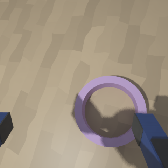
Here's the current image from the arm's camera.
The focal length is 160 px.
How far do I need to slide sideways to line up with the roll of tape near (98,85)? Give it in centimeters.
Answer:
3.1 centimeters right
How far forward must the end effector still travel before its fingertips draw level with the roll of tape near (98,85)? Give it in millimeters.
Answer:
112 millimeters
